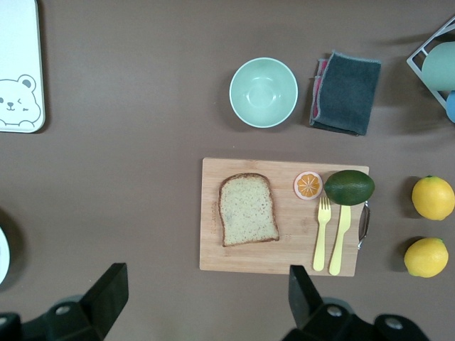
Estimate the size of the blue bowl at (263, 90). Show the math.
Physical size ≈ 12.0 cm
Opposite edges: (263, 57), (263, 127)
Size in pixels = 127 − 57 = 70 px
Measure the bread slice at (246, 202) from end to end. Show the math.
Physical size ≈ 14.4 cm
Opposite edges: (243, 174), (251, 242)
Size in pixels = √((251 − 243)² + (242 − 174)²) = 68 px
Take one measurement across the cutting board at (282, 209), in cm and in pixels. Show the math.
Physical size ≈ 23.8 cm
Opposite edges: (280, 274), (285, 162)
Size in pixels = √((285 − 280)² + (274 − 162)²) = 112 px
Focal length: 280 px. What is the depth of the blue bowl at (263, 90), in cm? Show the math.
Distance = focal length × physical size / size in pixels = 280 × 12.0 / 70 = 48.0 cm
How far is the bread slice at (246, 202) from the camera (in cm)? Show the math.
Distance = focal length × physical size / size in pixels = 280 × 14.4 / 68 = 59.3 cm
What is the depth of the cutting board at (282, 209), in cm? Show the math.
Distance = focal length × physical size / size in pixels = 280 × 23.8 / 112 = 59.5 cm
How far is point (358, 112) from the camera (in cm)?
51.8
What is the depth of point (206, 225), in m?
0.565
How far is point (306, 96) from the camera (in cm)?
53.5
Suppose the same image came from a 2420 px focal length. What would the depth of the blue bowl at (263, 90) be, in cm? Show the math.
Distance = focal length × physical size / size in pixels = 2420 × 12.0 / 70 = 414.9 cm
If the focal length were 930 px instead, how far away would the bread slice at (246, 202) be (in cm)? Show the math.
Distance = focal length × physical size / size in pixels = 930 × 14.4 / 68 = 196.9 cm
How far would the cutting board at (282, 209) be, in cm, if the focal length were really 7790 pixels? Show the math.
Distance = focal length × physical size / size in pixels = 7790 × 23.8 / 112 = 1655.4 cm
